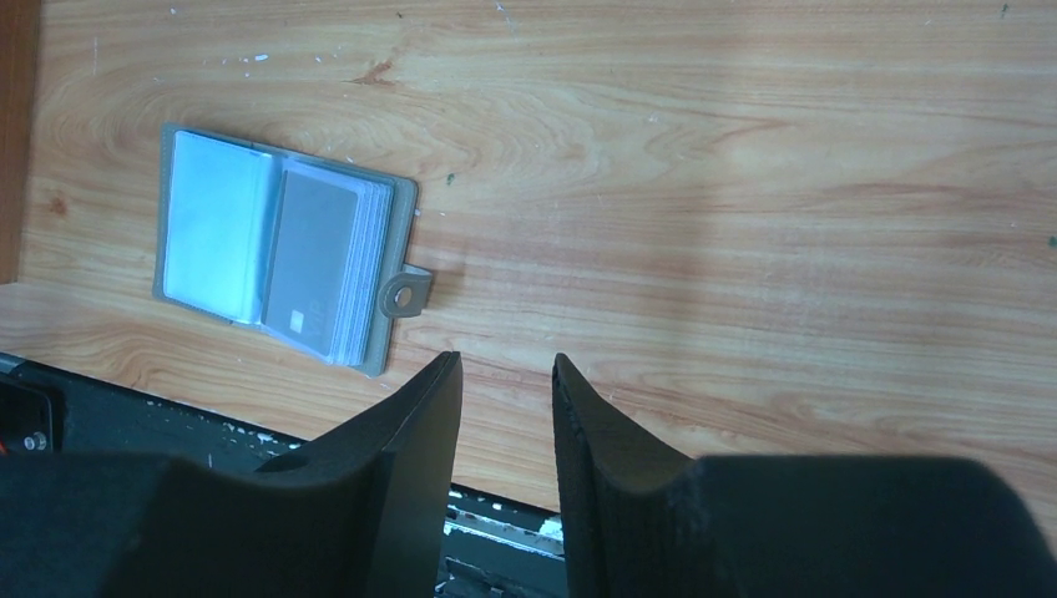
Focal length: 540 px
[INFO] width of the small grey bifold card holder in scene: 99 mm
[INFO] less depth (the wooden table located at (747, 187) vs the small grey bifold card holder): the wooden table
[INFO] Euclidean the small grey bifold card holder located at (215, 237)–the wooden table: 274 mm
